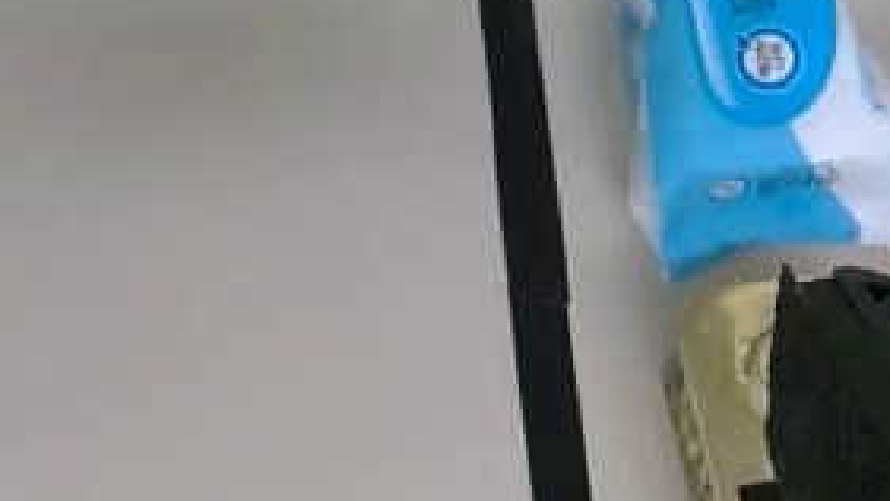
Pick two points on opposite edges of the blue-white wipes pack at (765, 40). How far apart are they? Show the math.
Physical span ≈ 6.8 cm
Edges: (629, 61), (854, 27)
Span in the image = √((854 - 629)² + (61 - 27)²) = 228 px
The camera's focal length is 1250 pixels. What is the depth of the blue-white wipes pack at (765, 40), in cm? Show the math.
Depth = focal length · physical span / span in the image = 1250 · 6.8 / 228 = 37.3 cm
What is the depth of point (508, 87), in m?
0.434
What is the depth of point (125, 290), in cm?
41.7
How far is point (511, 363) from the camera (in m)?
0.404
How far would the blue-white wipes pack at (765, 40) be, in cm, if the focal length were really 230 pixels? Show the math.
Depth = focal length · physical span / span in the image = 230 · 6.8 / 228 = 6.9 cm
